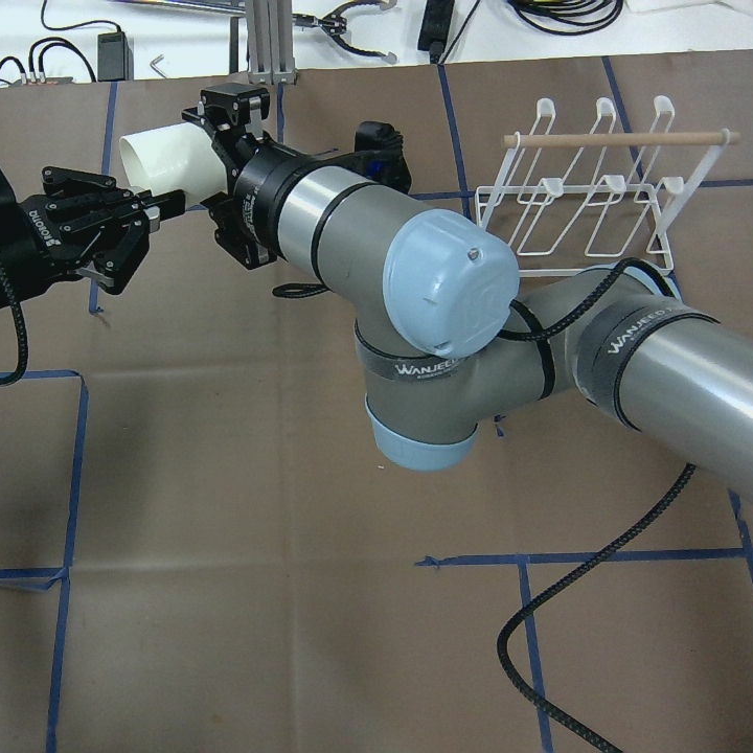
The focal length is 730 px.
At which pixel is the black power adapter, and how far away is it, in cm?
(115, 56), 119.8 cm
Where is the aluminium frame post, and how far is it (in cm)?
(271, 63), 103.6 cm
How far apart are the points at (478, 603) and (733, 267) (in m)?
0.54
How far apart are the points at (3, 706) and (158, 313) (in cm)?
47.1
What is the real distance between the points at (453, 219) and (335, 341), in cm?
48.2
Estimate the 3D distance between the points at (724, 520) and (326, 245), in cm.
60.6
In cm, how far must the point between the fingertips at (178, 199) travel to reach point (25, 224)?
13.3
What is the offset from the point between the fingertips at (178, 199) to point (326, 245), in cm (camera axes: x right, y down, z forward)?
11.0, 6.3, -14.1
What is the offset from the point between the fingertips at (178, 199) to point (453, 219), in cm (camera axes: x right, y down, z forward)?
17.8, 5.5, -18.0
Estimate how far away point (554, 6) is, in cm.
121.0
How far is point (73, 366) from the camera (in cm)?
89.8
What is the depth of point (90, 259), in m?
0.55
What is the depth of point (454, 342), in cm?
41.5
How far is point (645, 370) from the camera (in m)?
0.42
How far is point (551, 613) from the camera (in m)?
0.75
